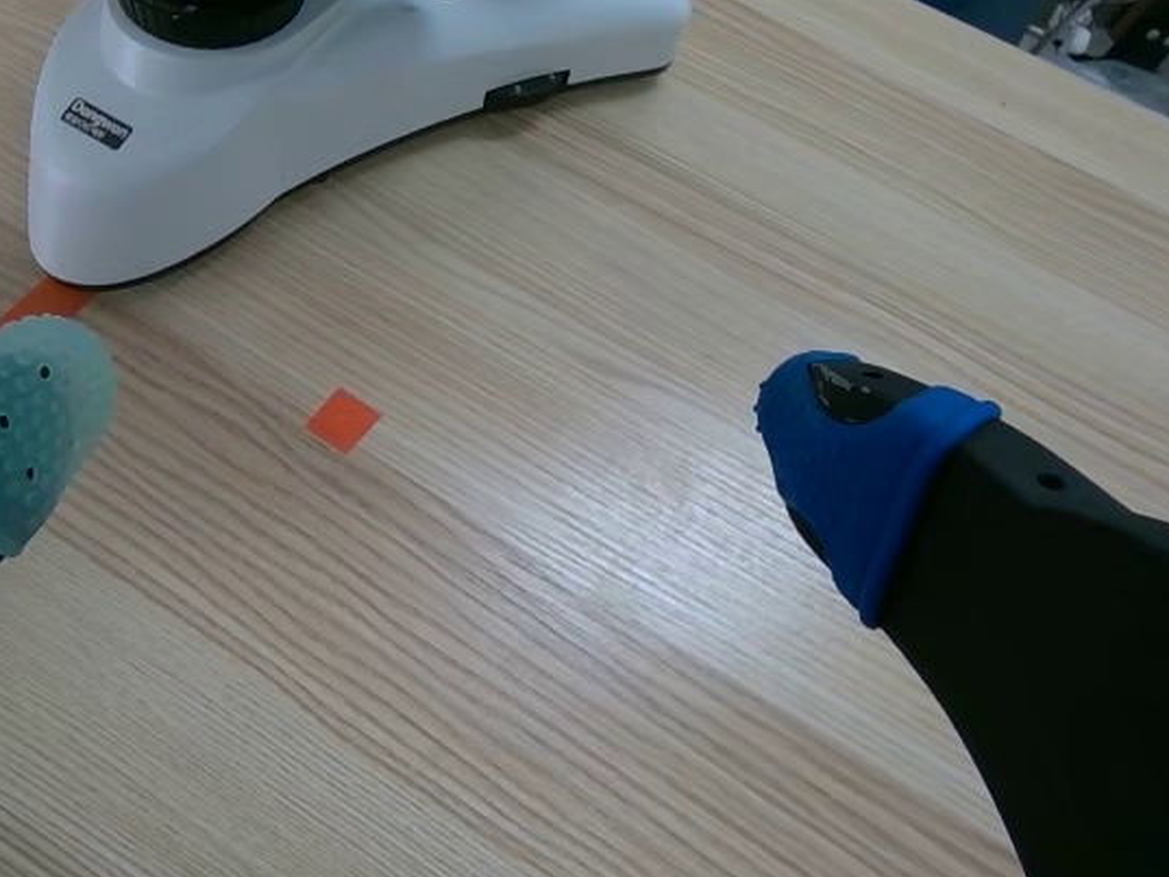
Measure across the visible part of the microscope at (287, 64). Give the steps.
Actual size ≈ 26.4 cm
Endpoints: (44, 64), (669, 64)
Apparent size = 669 - 44 = 625 px
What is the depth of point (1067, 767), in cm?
7.2
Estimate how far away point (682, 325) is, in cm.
34.6
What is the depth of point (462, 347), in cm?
32.5
